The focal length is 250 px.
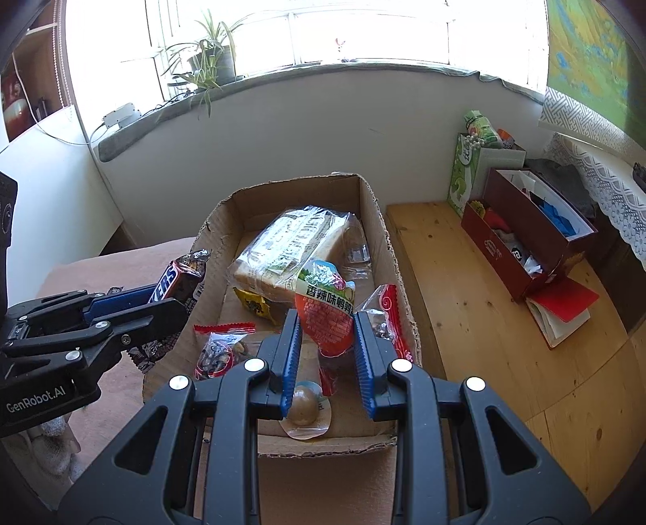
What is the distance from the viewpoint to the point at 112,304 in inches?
4.14

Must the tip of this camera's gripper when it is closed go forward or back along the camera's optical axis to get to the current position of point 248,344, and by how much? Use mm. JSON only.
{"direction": "forward", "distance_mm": 59}

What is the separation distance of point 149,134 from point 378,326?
77.1cm

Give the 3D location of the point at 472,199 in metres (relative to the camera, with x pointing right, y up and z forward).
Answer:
(0.427, 0.161, 0.615)

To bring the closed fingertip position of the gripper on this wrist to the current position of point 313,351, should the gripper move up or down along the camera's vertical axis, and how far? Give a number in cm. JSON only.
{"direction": "down", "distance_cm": 4.0}

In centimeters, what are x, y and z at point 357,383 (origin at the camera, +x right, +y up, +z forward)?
(2.4, -9.2, 16.2)

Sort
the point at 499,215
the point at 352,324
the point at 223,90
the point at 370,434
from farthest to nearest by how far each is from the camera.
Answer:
the point at 499,215 → the point at 223,90 → the point at 370,434 → the point at 352,324

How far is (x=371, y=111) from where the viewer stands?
55.7 cm

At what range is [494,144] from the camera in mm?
490

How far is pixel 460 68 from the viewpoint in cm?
45.6

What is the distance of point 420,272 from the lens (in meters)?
0.559

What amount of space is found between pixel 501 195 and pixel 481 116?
0.229 m

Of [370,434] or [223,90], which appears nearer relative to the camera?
[370,434]

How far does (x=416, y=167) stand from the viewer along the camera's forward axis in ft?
2.203

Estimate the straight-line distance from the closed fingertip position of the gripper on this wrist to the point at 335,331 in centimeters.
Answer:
2.0

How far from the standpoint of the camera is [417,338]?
0.411 ft

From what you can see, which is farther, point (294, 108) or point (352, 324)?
point (294, 108)

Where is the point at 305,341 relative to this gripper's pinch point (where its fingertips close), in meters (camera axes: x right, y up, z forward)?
(-0.017, -0.034, 0.067)

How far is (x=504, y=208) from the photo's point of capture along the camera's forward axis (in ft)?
1.680

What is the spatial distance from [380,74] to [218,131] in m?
0.443

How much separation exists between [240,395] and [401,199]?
766 mm

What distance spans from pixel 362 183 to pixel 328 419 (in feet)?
0.739

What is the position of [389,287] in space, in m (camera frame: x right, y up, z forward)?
(0.043, -0.021, 0.160)

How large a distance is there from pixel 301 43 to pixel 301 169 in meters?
0.880

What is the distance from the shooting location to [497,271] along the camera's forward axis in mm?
513

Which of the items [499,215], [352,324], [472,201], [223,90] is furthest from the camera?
[472,201]
